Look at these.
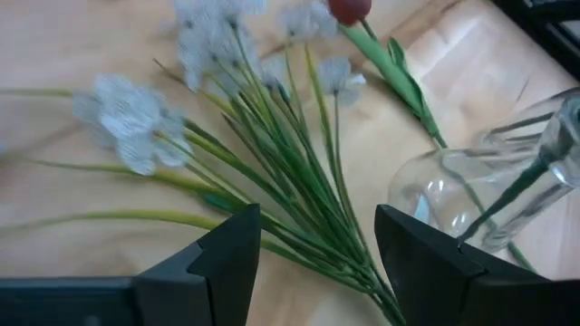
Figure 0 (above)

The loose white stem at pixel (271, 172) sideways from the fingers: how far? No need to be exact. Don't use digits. two centimetres left
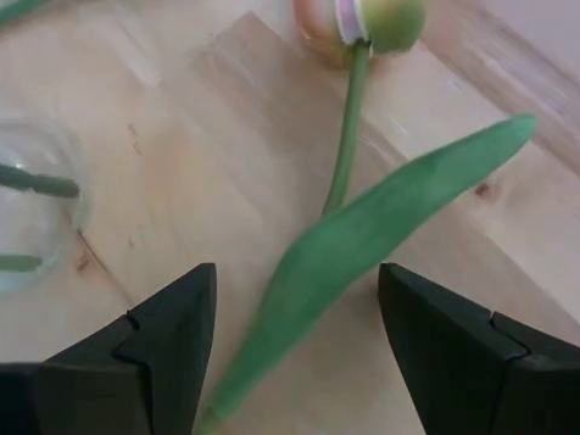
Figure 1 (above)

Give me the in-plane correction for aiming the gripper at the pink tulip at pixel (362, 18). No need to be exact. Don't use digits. one centimetre right, seven centimetres up
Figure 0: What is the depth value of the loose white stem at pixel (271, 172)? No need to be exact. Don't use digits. eighteen centimetres
